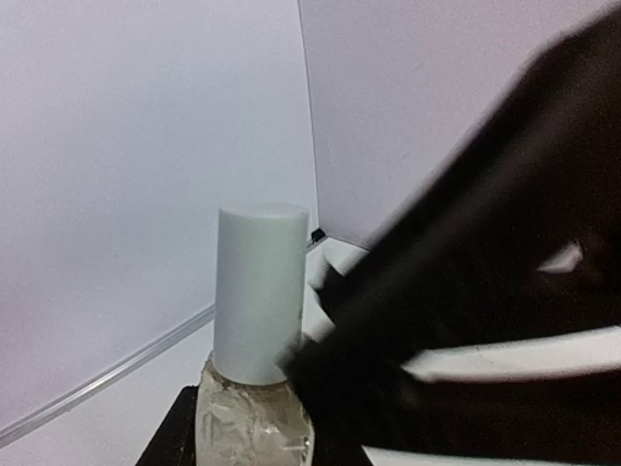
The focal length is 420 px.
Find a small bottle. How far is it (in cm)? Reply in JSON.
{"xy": [252, 425], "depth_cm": 6.7}
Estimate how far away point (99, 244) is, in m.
0.576
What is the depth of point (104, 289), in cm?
59.1
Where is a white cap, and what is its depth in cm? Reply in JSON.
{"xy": [260, 266], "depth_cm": 7.0}
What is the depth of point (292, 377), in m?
0.062
